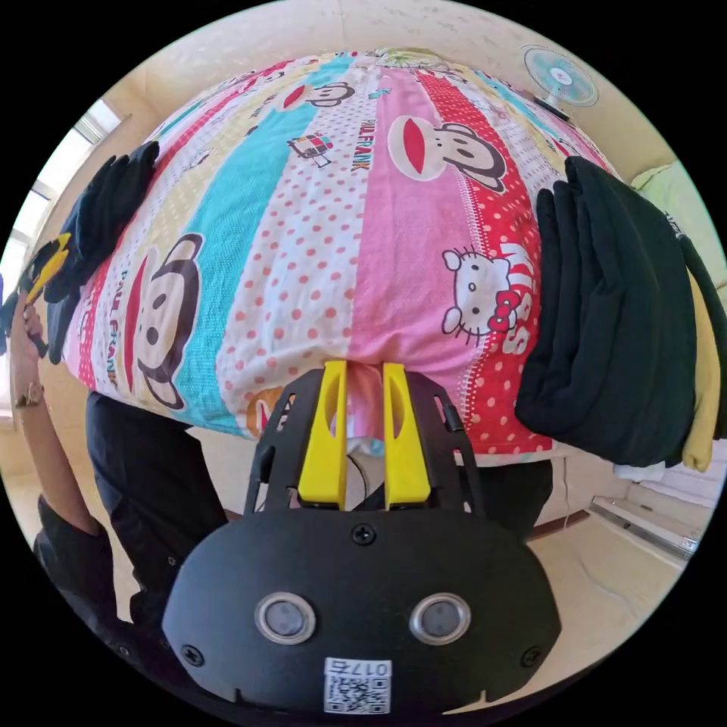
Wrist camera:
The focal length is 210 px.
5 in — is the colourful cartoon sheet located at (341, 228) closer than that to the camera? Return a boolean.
False
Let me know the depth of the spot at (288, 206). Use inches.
8.8 in
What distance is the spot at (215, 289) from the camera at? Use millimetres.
206 mm
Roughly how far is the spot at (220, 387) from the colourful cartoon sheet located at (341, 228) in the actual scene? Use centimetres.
22.6 cm
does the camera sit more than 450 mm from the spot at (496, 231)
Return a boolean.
False
